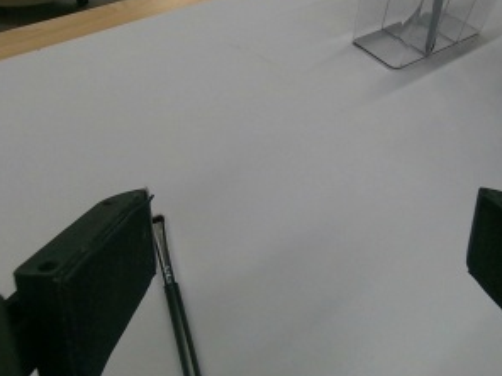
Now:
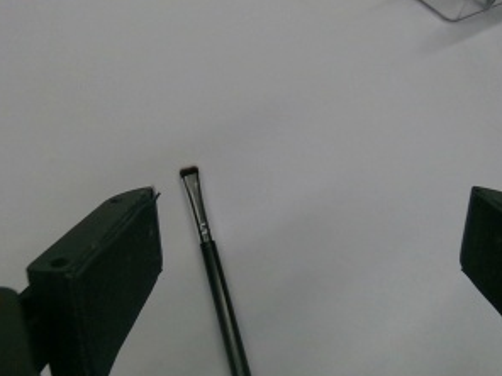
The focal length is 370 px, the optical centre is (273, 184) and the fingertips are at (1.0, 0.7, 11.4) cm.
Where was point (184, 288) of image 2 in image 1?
[150, 332]
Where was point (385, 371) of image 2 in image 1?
out of view
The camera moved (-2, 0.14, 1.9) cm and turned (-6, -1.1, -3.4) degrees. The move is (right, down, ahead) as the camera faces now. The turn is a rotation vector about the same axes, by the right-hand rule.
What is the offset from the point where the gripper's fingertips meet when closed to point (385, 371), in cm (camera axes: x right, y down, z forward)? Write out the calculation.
Same point in image 1: out of view, so can't triangulate
Depth by eye ≈ 15.0 cm
Right of the camera = (x − centre x) × depth / focal length = (385 − 273) × 15.0 / 370 = 4.5 cm
Down from the camera = (y − centre y) × depth / focal length = (371 − 184) × 15.0 / 370 = 7.6 cm
From the fingertips = (right, down, depth) − fingertips = (4.5, 7.6, 15.0) − (1.0, 0.7, 11.4) = (3.5, 6.9, 3.6) cm
Between the fingers? no
